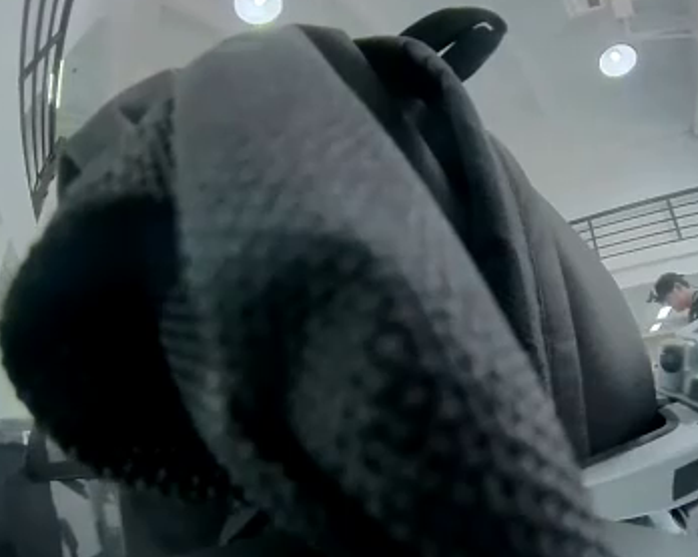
Operator: How far away does the spot at (682, 205) sit from the point where this was shot? Roughly is fine.
Robot: 2.5 m or so.
Operator: From where this photo was taken, how far away is the spot at (662, 137)? Roughly is fine.
Robot: Close to 2.6 m.
Operator: The spot at (648, 263) — depth? Roughly is fine.
Robot: Estimated at 2.7 m.
Operator: What distance separates the spot at (672, 245) from the camera? Roughly is fine.
Robot: Looks like 2.6 m.
Operator: For the log: distance between the spot at (682, 205) and the spot at (648, 263)? Roughly is fine.
Robot: I get 1.0 m.
